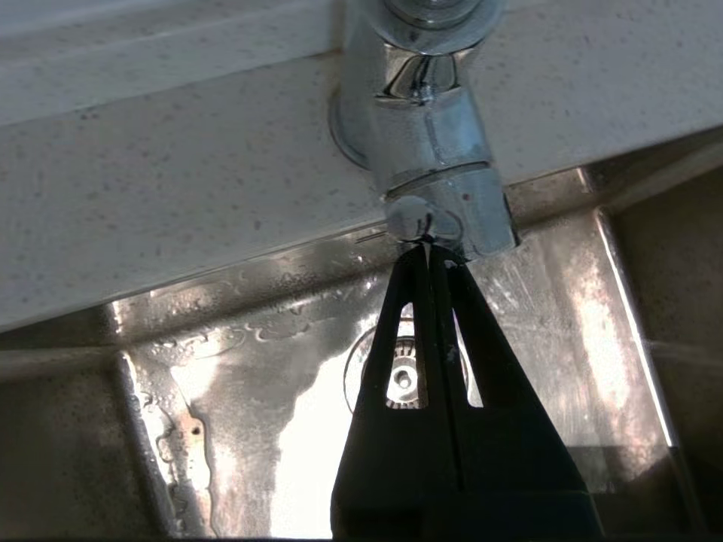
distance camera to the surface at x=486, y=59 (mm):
256
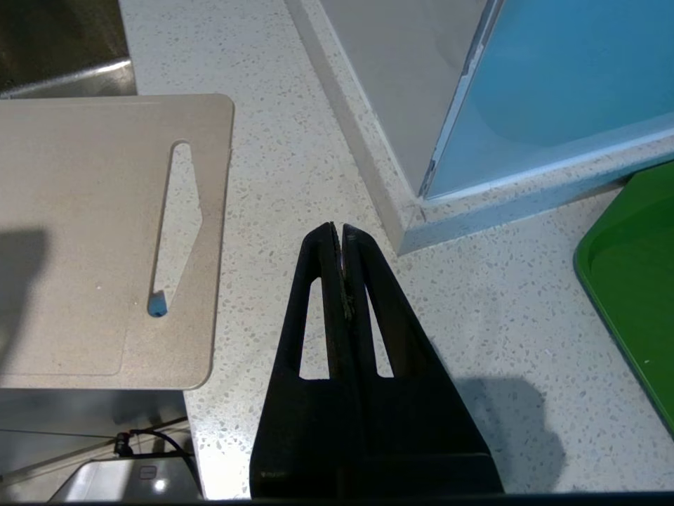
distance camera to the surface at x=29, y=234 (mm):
310
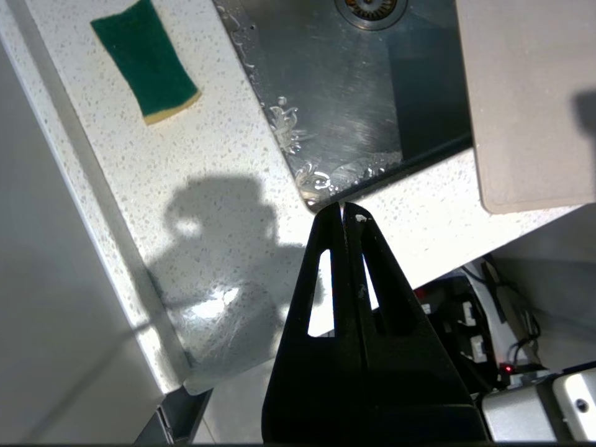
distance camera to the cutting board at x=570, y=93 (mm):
398
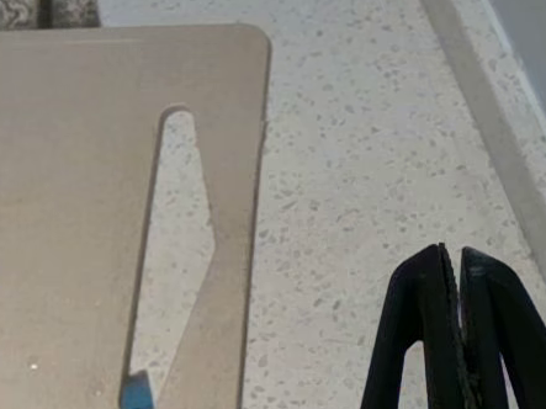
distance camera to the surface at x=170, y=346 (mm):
312
